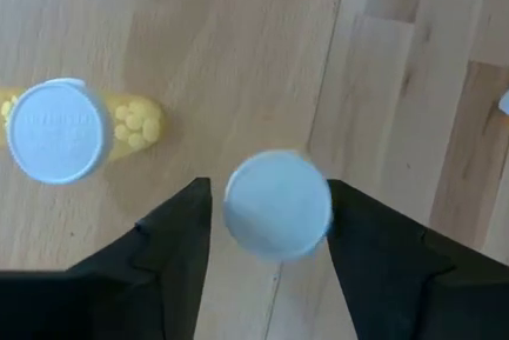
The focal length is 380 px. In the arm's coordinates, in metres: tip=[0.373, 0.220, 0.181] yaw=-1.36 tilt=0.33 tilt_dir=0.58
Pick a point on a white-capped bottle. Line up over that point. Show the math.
White-capped bottle: at (275, 205)
Spot straight below the gripper: (275, 198)
Offset right in the image ~ 0.000 m
Offset up in the image ~ 0.002 m
Image right, in the arm's axes = (cos(yaw), sin(yaw)) = (cos(-1.36), sin(-1.36)) = (0.209, -0.978)
Image up, in the arm's axes = (-sin(yaw), cos(yaw)) = (0.978, 0.209)
Move = offset right * image right + offset up * image up = 0.000 * (0.209, -0.978) + 0.002 * (0.978, 0.209) = (0.002, 0.000) m
New position = tip + move = (0.373, 0.220) + (0.002, 0.000) = (0.375, 0.220) m
Length of the move = sqrt(0.002**2 + 0.000**2) = 0.002 m
Lined up before moving (within 0.02 m)? 0.002 < 0.02, so yes
